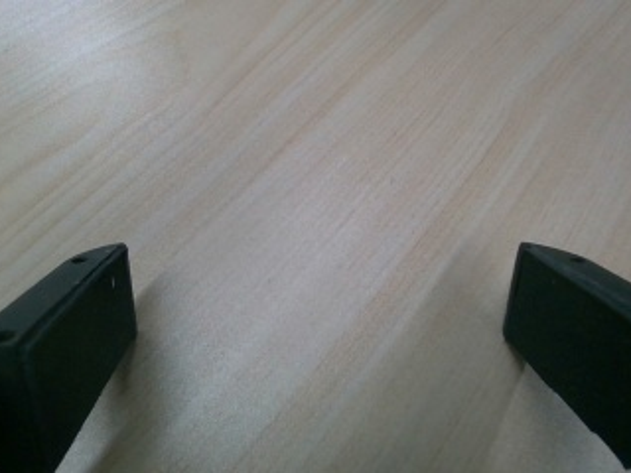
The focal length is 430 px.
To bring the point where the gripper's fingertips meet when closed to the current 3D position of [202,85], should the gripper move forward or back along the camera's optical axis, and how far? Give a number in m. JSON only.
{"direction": "forward", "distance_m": 0.026}

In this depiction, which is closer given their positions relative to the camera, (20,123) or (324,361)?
(324,361)

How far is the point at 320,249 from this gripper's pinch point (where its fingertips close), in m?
0.004

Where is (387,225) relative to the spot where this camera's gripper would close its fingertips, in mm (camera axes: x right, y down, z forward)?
(20, -11, 5)

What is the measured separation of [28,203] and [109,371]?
6.8cm

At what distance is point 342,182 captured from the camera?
0.410ft

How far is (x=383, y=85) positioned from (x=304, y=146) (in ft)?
0.120

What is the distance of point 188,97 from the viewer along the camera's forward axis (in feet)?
0.449

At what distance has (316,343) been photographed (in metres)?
0.103

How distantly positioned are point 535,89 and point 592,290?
0.095 m

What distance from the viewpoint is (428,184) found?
0.126 metres

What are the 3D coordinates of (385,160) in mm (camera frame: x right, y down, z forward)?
(20, -22, 129)

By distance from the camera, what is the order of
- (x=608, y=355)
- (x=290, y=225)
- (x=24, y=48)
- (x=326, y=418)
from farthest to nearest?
(x=24, y=48) > (x=290, y=225) > (x=326, y=418) > (x=608, y=355)

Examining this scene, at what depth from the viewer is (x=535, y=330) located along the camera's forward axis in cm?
8.5

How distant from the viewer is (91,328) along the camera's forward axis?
0.223 ft

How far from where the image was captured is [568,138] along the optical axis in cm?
13.5

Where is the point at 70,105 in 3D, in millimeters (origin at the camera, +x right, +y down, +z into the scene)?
(-80, -43, 132)

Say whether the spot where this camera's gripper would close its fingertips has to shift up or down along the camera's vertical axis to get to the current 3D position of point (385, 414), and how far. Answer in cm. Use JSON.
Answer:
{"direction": "down", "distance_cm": 3.2}

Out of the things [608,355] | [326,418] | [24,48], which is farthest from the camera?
[24,48]

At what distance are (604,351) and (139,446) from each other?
89 mm

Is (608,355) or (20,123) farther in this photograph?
(20,123)

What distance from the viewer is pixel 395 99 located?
0.141m

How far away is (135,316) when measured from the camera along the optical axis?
9.9cm

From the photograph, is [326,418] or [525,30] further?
[525,30]

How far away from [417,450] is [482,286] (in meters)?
0.043

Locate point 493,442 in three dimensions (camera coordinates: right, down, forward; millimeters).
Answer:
(38, 44, 95)

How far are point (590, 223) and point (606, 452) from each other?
0.059m
